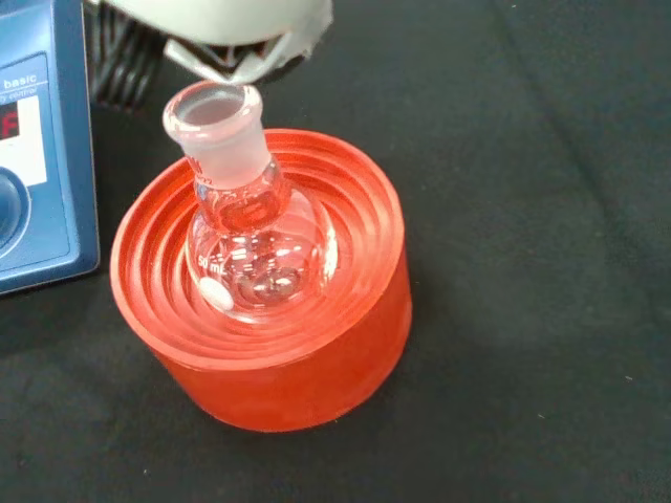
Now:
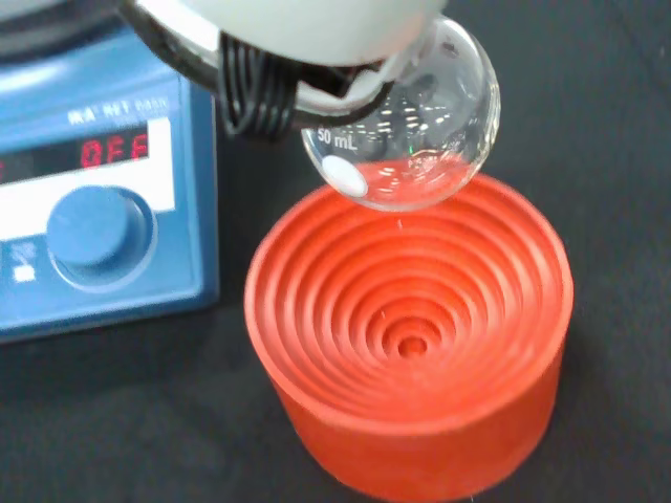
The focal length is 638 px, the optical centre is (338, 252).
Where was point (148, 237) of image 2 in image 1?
[23, 211]
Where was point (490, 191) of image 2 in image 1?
[332, 146]
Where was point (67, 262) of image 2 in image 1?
out of view
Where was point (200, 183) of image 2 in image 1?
[72, 156]
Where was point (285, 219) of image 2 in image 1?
[149, 184]
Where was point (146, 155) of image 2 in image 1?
[16, 133]
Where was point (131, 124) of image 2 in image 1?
[1, 102]
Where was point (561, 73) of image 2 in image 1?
[422, 32]
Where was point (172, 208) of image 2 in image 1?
[44, 181]
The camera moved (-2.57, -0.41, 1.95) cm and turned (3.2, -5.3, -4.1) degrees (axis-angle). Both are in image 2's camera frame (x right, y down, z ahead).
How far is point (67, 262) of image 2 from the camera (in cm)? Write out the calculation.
In image 1: out of view, so can't triangulate
Depth ~ 22.9 cm
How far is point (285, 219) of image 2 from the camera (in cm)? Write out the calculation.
In image 1: (149, 184)
Lens distortion: small
Corrected for the turn = (149, 184) rotated by (-3.2, 5.3, 4.1) degrees = (216, 210)
Parallax in x = 216 - 285 = -69 px
Pixels from centre = 216 - 338 = -122 px
Depth = (focal length * move right - pixels from centre * move ahead) / parallax = (638 * (-2.57) - (-122) * 1.95) / (-69) = (-1639.66 - (-237.9)) / (-69) = -1401.76 / (-69) = 20.3 cm
